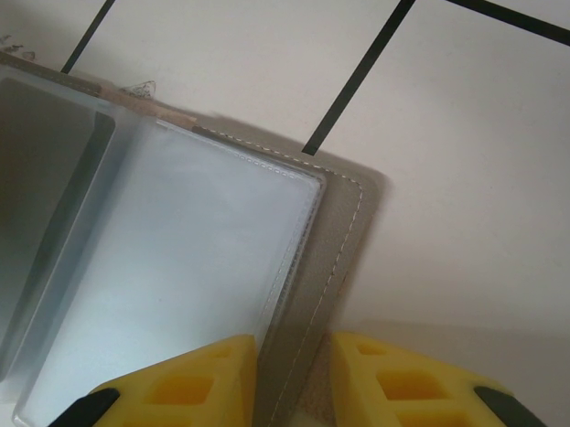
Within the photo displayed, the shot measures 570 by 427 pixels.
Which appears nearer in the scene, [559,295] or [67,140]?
[559,295]

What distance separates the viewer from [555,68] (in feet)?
0.302

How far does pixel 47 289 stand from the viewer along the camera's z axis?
0.109m

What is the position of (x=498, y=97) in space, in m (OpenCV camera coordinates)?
(0.056, -0.031, 0.094)

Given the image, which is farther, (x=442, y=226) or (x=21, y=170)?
(x=21, y=170)

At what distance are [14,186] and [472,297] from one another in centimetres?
14.1

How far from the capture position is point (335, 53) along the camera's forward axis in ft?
0.356

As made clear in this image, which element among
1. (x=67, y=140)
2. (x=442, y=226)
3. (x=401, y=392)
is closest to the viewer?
(x=401, y=392)

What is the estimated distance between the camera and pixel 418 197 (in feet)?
0.313

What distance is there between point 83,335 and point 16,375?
1.00 inches

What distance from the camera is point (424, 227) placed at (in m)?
0.094

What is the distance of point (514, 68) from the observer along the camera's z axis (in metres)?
0.095

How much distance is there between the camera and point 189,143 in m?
0.108

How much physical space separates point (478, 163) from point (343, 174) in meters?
0.035

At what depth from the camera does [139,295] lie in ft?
0.339

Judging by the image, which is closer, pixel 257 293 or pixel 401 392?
pixel 401 392

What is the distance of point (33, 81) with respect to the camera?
0.122 m

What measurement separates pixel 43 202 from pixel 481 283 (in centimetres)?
12.9

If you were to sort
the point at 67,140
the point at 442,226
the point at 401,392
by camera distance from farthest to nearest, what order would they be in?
the point at 67,140 → the point at 442,226 → the point at 401,392

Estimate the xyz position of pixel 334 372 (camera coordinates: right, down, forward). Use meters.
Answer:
(0.012, 0.039, 0.088)

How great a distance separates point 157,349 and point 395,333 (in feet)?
0.212

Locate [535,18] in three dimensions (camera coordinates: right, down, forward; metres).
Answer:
(0.066, -0.052, 0.095)
